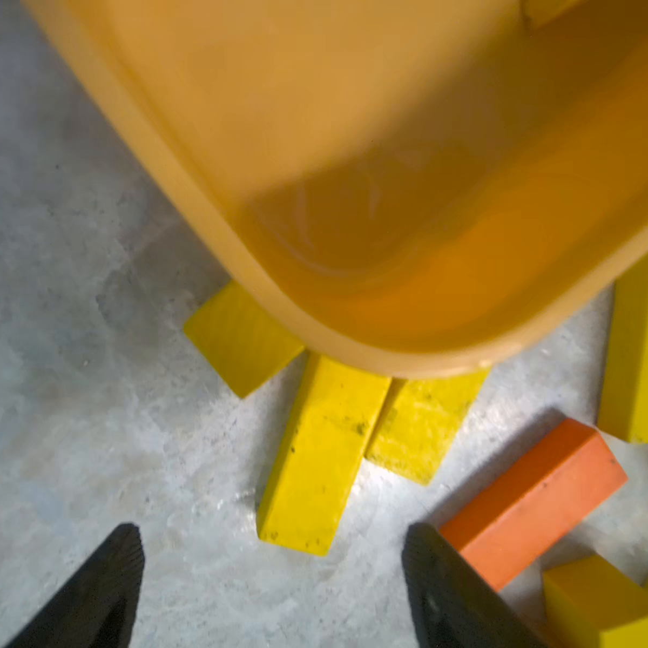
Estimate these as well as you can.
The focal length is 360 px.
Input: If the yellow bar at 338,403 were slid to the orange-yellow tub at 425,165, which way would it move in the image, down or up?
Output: Up
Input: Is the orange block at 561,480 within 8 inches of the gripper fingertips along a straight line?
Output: Yes
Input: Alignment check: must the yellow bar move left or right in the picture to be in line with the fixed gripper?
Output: Left
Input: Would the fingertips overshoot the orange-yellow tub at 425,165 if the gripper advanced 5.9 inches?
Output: Yes
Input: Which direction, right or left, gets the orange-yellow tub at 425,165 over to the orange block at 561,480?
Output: Right
